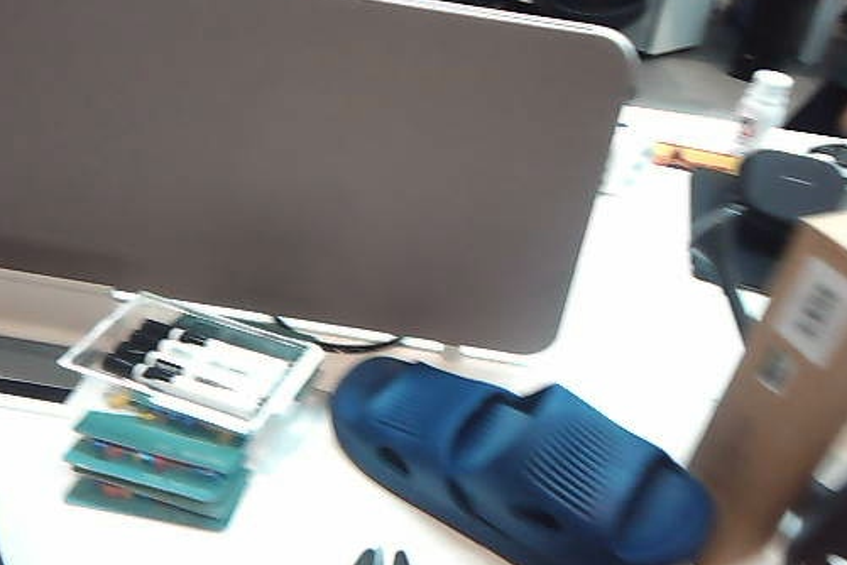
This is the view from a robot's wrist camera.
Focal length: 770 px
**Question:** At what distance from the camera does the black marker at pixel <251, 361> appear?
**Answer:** About 63.1 cm.

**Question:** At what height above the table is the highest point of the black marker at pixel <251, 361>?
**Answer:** About 7.9 cm.

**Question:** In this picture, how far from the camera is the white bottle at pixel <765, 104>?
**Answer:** About 115.6 cm.

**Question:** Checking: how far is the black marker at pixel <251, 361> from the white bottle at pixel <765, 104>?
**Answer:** About 88.1 cm.

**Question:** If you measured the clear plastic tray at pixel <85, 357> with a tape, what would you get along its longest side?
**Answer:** About 17.6 cm.

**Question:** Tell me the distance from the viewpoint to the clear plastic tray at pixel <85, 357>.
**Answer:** About 59.9 cm.

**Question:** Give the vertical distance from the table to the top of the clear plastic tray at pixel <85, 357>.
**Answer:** About 8.9 cm.

